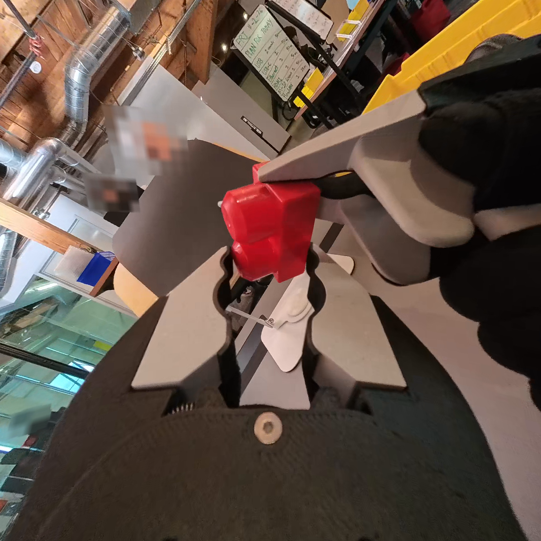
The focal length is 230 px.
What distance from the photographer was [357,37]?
1.733 metres

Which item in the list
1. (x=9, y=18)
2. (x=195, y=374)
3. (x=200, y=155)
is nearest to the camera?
(x=195, y=374)

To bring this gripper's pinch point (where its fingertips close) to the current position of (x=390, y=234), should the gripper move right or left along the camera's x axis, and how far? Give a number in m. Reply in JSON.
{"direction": "right", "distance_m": 0.055}

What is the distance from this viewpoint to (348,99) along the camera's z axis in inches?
90.21

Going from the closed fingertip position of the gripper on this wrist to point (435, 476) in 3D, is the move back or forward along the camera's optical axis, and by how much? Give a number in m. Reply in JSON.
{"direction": "back", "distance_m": 0.109}

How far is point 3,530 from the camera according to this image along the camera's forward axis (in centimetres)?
301.1

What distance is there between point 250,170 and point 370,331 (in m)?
0.369

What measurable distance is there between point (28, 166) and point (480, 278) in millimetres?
3375

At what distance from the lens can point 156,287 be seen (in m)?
0.391

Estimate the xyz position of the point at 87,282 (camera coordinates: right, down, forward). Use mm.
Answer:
(-1134, 74, 1409)

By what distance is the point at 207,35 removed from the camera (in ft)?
16.240

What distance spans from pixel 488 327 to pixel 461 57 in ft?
1.503

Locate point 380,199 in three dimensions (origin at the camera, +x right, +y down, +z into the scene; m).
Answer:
(0.040, -0.026, 0.083)

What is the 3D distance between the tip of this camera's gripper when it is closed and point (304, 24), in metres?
1.475

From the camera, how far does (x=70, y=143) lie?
278.8 cm

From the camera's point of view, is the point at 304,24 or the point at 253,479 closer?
the point at 253,479

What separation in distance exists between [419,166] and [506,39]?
0.128 meters

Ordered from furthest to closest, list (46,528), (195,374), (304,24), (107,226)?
(107,226)
(304,24)
(195,374)
(46,528)

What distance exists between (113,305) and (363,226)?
4.337 m

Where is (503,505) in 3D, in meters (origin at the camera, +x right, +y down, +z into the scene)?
(0.043, 0.044, 0.042)

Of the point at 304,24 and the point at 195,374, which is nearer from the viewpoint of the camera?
the point at 195,374

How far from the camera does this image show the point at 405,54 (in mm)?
2010

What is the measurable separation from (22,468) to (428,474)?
20.054 feet

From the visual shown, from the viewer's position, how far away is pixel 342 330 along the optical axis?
77 mm

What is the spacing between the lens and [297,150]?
0.305 ft

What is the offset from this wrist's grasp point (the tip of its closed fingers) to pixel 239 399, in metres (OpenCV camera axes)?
(-0.060, 0.269, 0.294)

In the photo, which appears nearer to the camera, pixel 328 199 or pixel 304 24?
pixel 328 199
